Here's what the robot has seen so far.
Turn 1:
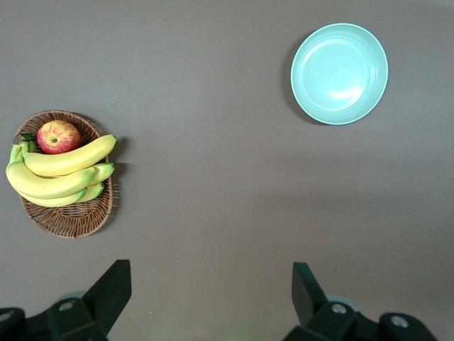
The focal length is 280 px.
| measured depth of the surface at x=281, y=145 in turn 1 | 60.4 cm. |
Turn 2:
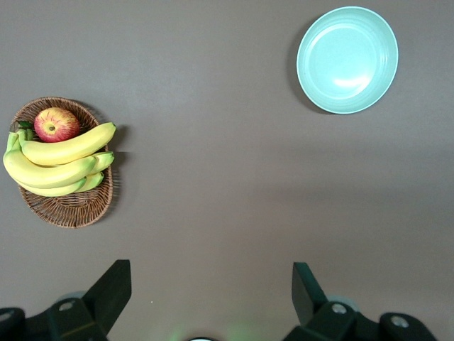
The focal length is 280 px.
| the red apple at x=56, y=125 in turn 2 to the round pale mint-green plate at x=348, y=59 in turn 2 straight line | 58.2 cm. |
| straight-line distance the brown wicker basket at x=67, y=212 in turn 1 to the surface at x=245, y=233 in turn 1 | 40.9 cm. |
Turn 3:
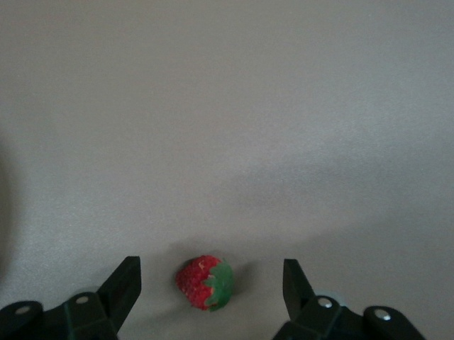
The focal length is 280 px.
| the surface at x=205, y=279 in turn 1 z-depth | 66.1 cm. |
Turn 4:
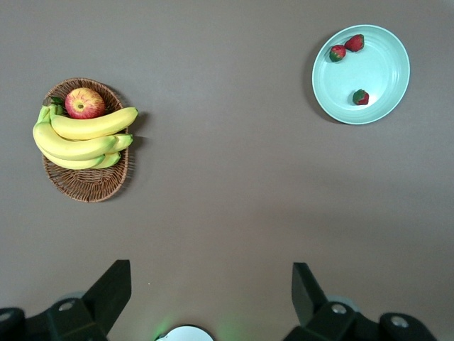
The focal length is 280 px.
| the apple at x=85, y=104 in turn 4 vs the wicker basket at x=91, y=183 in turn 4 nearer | The apple. |
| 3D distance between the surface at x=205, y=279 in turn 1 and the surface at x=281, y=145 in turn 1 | 36.2 cm. |
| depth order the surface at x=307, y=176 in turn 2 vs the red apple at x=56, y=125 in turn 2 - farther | The surface at x=307, y=176 in turn 2. |
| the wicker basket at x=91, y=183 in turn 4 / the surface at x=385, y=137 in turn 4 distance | 68.7 cm. |
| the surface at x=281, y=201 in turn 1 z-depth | 62.6 cm. |
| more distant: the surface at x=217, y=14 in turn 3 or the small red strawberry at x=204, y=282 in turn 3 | The surface at x=217, y=14 in turn 3. |
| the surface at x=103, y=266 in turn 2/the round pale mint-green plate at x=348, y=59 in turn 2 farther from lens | The surface at x=103, y=266 in turn 2. |
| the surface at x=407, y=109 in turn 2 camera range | 57.5 cm. |
